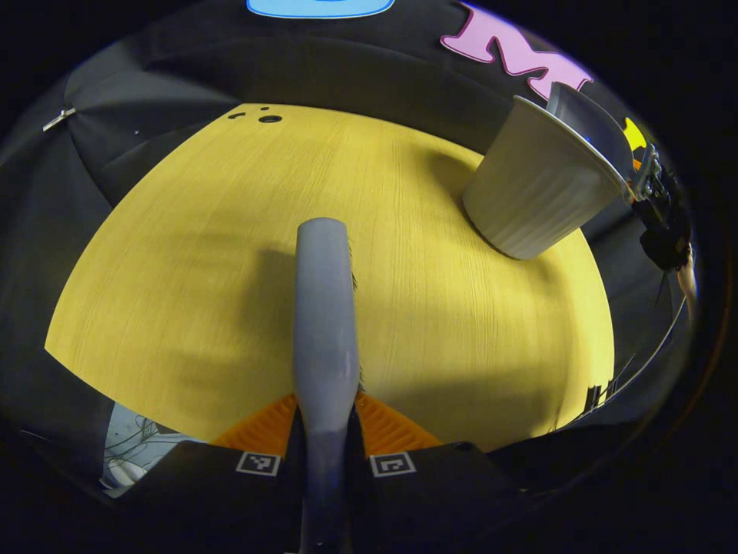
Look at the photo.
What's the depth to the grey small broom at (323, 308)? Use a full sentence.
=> The depth of the grey small broom at (323, 308) is 13.1 centimetres.
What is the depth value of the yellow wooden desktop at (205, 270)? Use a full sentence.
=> In this image, the depth of the yellow wooden desktop at (205, 270) is roughly 22.1 centimetres.
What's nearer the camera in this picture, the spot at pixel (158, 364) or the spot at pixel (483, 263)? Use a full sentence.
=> Measured from the camera, the closer of the spot at pixel (158, 364) and the spot at pixel (483, 263) is the spot at pixel (158, 364).
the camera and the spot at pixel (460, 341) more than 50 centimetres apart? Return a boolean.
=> false
